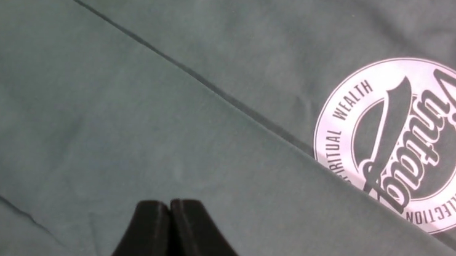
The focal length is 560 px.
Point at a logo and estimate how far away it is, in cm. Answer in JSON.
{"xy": [405, 133], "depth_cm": 25.7}
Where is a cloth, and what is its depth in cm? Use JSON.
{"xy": [58, 42], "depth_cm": 26.9}
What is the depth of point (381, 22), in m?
0.26
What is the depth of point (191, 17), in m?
0.26
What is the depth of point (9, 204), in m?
0.28
